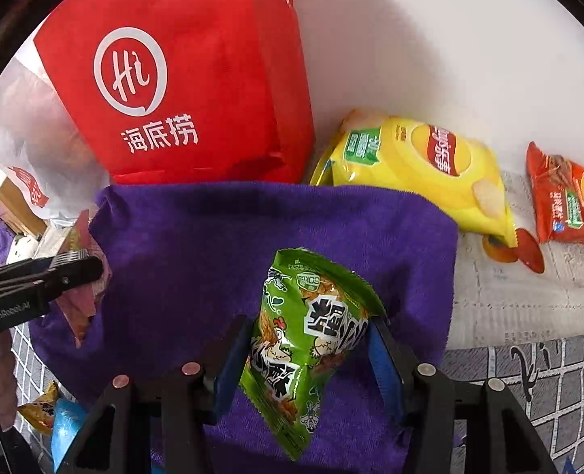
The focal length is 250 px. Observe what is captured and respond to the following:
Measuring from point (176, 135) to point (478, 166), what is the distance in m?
0.26

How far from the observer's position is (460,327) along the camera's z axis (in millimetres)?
134

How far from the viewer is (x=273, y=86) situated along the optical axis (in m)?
0.14

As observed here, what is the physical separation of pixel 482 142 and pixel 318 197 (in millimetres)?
195

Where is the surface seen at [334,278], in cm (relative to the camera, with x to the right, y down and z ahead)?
(1.7, 1.6, 9.5)

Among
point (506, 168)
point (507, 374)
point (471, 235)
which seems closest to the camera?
point (507, 374)

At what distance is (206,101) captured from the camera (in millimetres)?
145

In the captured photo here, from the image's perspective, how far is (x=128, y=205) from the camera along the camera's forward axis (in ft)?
0.78

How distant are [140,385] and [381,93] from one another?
28.3 centimetres

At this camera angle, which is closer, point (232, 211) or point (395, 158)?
point (395, 158)

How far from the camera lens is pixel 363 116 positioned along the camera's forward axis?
0.712 feet

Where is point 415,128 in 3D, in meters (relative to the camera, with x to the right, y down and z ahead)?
(0.112, -0.103, 0.195)

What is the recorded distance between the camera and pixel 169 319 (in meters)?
0.17

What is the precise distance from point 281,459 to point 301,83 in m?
0.28

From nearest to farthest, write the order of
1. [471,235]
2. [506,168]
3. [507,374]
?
[507,374] < [471,235] < [506,168]

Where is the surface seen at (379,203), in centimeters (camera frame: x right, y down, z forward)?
(6.1, -2.5, 16.8)

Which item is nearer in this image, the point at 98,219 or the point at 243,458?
the point at 243,458

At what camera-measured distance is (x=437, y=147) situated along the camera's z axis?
0.605ft

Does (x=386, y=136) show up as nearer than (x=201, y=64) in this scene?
No

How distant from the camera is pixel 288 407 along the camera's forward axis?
0.252ft

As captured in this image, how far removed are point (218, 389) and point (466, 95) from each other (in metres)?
0.30

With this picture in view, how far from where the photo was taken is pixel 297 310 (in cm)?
8.5

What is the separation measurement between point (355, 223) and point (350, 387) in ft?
0.37
